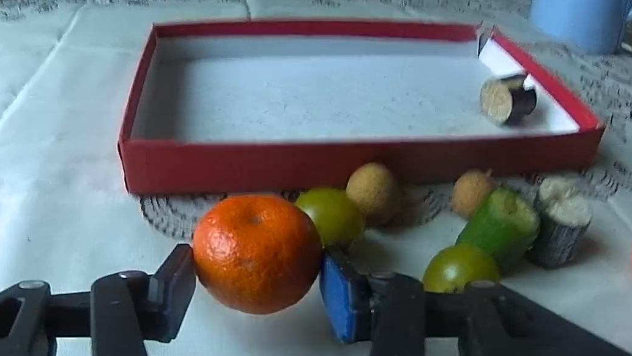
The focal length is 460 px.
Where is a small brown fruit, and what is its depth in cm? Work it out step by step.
Position in the image: (374, 186)
Endpoints: (358, 168), (393, 217)
Apparent size = √((393 − 358)² + (217 − 168)²) = 60 px
Actual size ≈ 3.0 cm
Depth = focal length × actual size / apparent size = 460 × 3.0 / 60 = 23.0 cm
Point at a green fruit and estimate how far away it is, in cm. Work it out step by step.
Position in the image: (332, 214)
Endpoints: (315, 188), (352, 244)
Apparent size = √((352 − 315)² + (244 − 188)²) = 67 px
Actual size ≈ 3.0 cm
Depth = focal length × actual size / apparent size = 460 × 3.0 / 67 = 20.6 cm
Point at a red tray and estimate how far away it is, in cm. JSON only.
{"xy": [358, 157], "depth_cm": 23.2}
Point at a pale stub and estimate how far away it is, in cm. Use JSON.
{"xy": [561, 230], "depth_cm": 18.6}
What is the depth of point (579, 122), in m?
0.28
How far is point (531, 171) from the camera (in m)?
0.26
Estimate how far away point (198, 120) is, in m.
0.30
